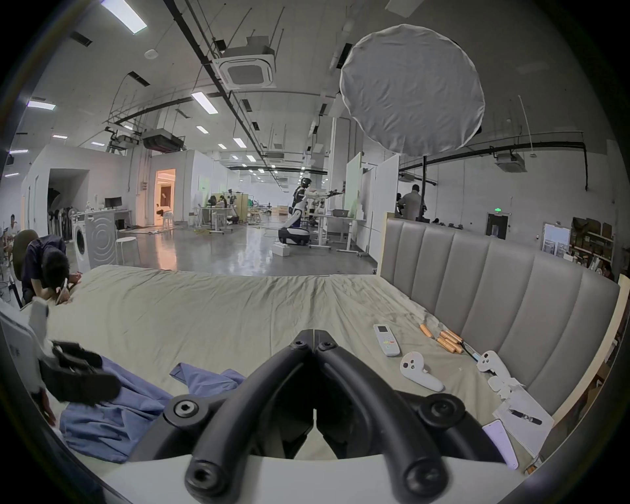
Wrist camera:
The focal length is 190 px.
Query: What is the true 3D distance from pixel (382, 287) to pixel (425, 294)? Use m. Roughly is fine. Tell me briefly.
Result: The segment joining pixel (382, 287) and pixel (425, 294) has a length of 0.24 metres.
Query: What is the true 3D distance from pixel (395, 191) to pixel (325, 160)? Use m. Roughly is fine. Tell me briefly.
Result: The segment joining pixel (395, 191) and pixel (325, 160) has a length of 5.33 metres.
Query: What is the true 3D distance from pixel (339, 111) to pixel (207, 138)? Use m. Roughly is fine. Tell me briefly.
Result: The segment joining pixel (339, 111) and pixel (207, 138) has a length of 5.46 metres.
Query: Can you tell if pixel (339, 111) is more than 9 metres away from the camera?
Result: no
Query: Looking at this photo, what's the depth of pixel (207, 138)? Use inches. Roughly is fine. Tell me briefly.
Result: Pixel (207, 138) sits 229 inches from the camera.
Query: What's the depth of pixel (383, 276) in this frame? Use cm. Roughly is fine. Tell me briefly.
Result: The estimated depth of pixel (383, 276) from the camera is 101 centimetres.
